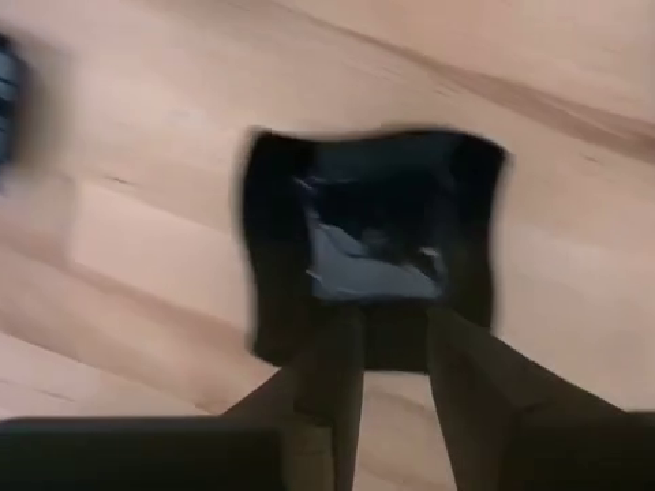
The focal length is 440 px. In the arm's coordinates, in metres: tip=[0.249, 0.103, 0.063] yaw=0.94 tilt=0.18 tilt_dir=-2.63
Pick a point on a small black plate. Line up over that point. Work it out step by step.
Small black plate: at (373, 233)
Going straight down, the gripper lands at: (410, 244)
Error right in the picture ≈ -0.014 m
Error up in the picture ≈ 0.004 m
Picture right, in the arm's axes = (cos(yaw), sin(yaw)) = (cos(0.94), sin(0.94)) = (0.590, 0.808)
Picture up, in the arm's axes = (-sin(yaw), cos(yaw)) = (-0.808, 0.590)
Move = error right × picture right + error up × picture up = -0.014 × (0.590, 0.808) + 0.004 × (-0.808, 0.590) = (-0.011, -0.009) m
New position = tip + move = (0.249, 0.103) + (-0.011, -0.009) = (0.238, 0.094) m
Distance to move = √((-0.011)² + (-0.009)²) = 0.014 m
Lined up before moving (within 0.02 m)? 0.014 < 0.02, so yes
